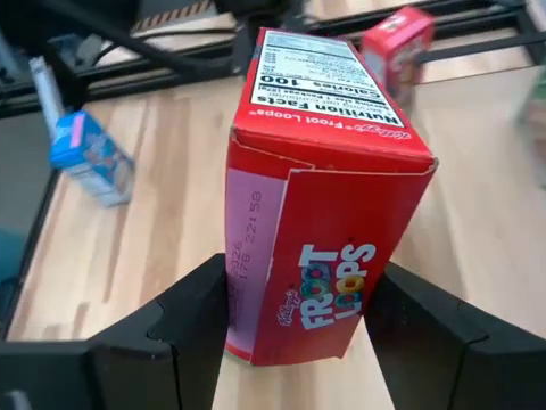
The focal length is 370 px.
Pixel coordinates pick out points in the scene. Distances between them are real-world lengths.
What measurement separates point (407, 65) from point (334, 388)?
37.8 centimetres

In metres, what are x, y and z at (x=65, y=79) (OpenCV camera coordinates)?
(-0.366, -0.221, 0.631)

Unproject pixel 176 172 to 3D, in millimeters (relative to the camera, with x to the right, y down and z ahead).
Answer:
(-146, -49, 553)

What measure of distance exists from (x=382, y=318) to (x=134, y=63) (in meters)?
0.720

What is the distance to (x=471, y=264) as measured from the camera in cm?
40.2

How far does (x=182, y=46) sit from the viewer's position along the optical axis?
0.689 meters

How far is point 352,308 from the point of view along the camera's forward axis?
3.84 inches

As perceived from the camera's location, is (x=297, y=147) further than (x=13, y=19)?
No

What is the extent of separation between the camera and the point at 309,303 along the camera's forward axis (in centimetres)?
9.5

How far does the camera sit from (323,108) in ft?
0.280

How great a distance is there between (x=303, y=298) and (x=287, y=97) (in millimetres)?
50

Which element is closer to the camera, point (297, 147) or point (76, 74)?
point (297, 147)

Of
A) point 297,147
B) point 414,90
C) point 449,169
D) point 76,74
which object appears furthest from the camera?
point 76,74

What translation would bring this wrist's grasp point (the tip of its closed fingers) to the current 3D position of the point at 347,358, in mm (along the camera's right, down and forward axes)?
(70, 139, 271)

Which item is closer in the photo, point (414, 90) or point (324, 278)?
point (324, 278)

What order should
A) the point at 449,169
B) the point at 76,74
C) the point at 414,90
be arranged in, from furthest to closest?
the point at 76,74 → the point at 414,90 → the point at 449,169

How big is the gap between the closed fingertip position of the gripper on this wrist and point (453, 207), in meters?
0.387

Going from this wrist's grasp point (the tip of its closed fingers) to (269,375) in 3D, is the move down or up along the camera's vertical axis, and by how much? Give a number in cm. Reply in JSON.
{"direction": "down", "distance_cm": 16.1}

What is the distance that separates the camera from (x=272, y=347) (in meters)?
0.105

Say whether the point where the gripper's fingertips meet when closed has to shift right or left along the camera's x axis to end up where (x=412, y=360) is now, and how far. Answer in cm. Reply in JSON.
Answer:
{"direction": "right", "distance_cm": 2.1}

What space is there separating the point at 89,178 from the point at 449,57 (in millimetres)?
536

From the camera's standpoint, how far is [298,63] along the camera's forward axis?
112mm

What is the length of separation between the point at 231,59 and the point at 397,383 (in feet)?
2.018

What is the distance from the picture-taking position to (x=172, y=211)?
0.518 metres

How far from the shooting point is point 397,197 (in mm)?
78

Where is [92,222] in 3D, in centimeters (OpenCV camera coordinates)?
(-26.9, 2.6, 53.7)

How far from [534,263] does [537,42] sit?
325mm
